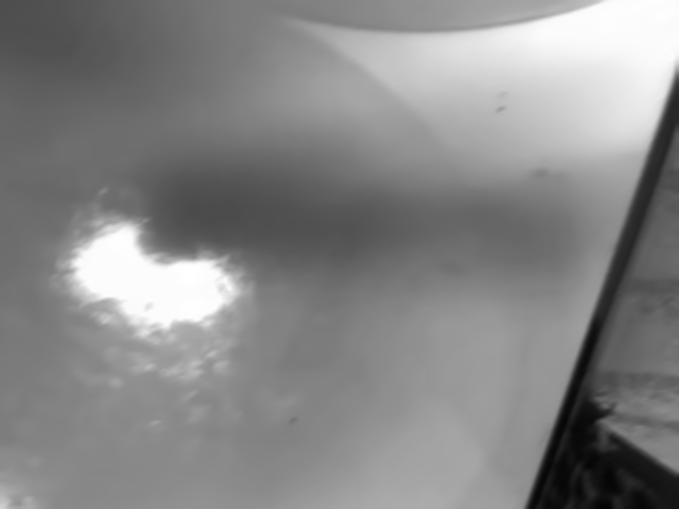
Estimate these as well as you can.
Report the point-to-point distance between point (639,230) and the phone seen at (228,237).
42 millimeters.
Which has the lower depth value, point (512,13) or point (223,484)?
Point (512,13).
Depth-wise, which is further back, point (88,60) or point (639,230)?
Point (639,230).
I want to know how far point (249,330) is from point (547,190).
33 millimeters.
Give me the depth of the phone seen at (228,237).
76 millimeters.
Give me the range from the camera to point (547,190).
79 millimeters.
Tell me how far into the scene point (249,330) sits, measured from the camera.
83 millimeters.
